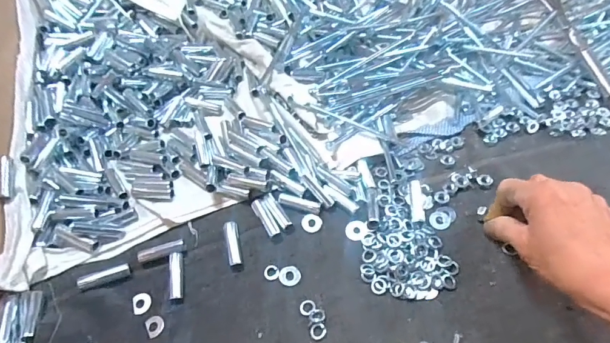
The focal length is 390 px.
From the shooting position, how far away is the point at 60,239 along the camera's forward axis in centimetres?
38.5

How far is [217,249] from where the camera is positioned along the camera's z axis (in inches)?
14.65

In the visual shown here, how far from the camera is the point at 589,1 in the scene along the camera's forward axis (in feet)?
1.83

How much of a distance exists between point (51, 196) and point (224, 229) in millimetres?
186

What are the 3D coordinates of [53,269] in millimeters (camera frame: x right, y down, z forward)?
(-239, 93, 370)

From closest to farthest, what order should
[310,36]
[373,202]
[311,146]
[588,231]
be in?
[588,231]
[373,202]
[311,146]
[310,36]

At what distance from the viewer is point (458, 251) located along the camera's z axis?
0.36 meters

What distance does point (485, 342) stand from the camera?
31.0 cm

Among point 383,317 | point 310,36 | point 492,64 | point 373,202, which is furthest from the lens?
point 310,36

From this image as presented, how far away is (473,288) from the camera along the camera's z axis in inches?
13.21

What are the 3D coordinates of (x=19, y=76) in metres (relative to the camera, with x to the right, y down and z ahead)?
(-0.336, -0.112, 0.459)

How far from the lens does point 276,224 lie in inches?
14.82

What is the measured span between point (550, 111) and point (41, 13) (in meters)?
0.66

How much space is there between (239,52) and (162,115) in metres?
0.14

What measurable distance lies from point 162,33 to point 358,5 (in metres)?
0.29

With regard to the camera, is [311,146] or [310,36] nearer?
[311,146]

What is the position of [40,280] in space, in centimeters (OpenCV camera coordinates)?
(-24.8, 10.2, 36.5)

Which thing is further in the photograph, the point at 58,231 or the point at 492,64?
the point at 492,64

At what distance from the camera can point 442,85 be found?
0.48 meters

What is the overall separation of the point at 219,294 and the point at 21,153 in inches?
10.72

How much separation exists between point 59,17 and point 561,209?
2.090 feet

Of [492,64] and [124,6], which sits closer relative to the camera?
[492,64]

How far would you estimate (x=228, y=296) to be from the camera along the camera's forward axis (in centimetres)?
34.7
